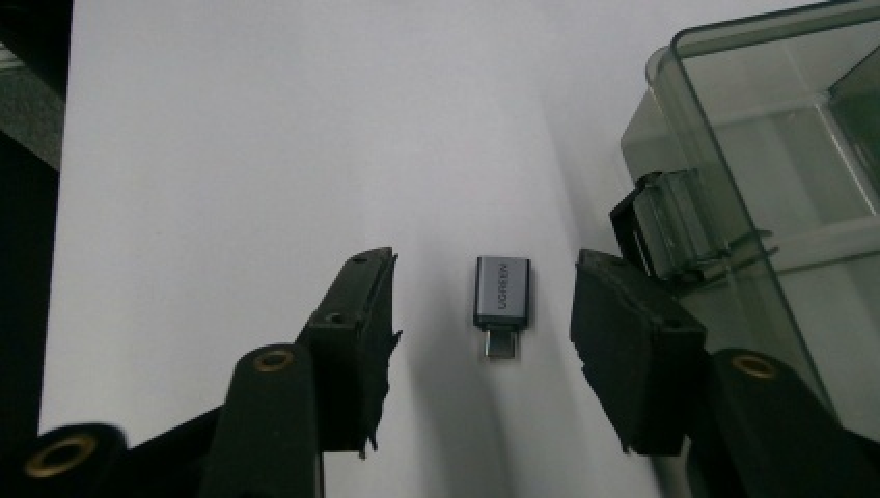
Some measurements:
**Question:** Please check if the small adapter's width goes beyond 2.5 centimeters. True or false?
**Answer:** false

**Question:** Depth to the small adapter, please. Round it.
**Answer:** 12 centimeters

